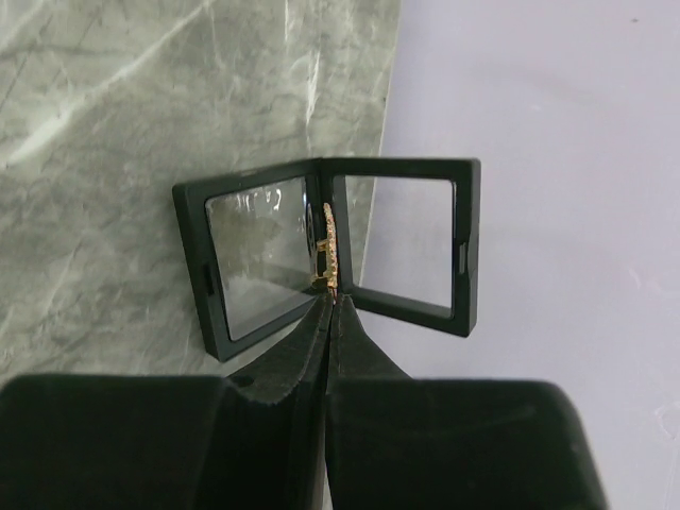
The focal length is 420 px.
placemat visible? no
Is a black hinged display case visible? yes
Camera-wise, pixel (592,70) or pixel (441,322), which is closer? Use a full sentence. Between pixel (592,70) and pixel (441,322), the lens is nearest to pixel (441,322).
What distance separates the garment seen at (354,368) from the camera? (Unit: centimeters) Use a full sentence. I'd need a view that shows the garment, and this one doesn't.
